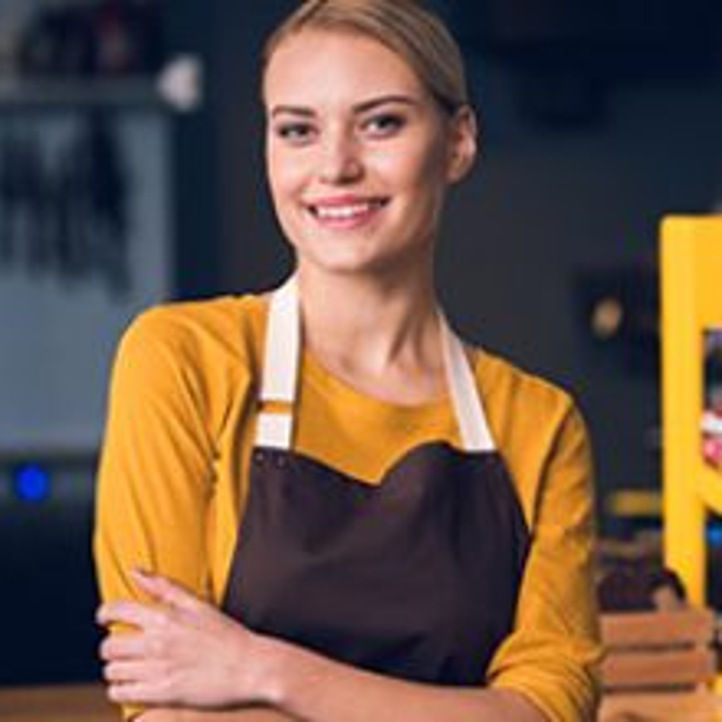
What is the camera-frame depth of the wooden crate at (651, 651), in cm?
333.8
